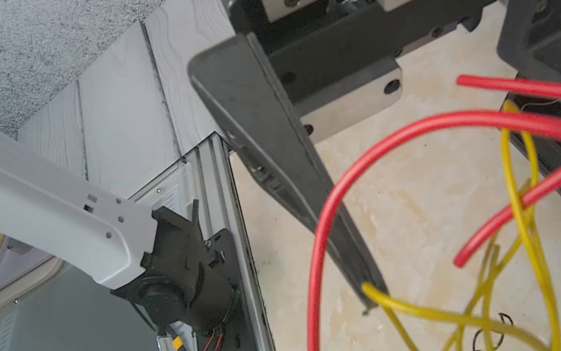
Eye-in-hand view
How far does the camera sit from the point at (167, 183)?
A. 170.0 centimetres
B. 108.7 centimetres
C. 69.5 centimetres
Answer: C
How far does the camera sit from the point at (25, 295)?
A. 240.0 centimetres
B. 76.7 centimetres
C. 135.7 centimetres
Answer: B
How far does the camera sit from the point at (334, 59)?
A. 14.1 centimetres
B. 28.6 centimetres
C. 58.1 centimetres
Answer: A
